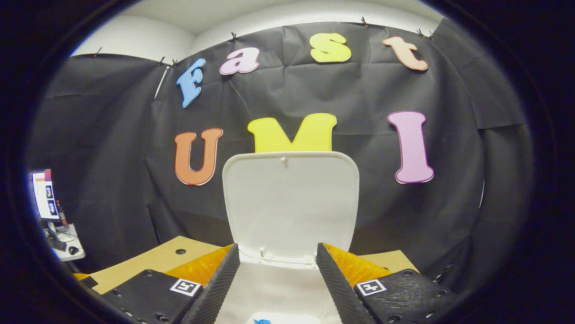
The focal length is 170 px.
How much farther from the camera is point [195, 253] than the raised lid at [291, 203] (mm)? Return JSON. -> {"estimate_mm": 371}
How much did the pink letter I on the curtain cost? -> The photo doesn't show what the letter cost, so I can't tell.
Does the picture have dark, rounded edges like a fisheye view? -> Yes, the corners are dark and the view is curved, as with a fisheye lens.
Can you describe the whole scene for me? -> A gripper with two black jaws and orange parts reaches toward an open white container with its lid up. Behind it hangs a black curtain with large colourful letters in two rows, reading "Fast" and "UMI". A lit screen is visible at the left edge.
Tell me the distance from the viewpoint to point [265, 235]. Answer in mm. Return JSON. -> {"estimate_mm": 243}
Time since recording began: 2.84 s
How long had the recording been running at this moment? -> It had been running for 2.84 s.
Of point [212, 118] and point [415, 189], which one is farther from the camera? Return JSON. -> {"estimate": "point [212, 118]"}
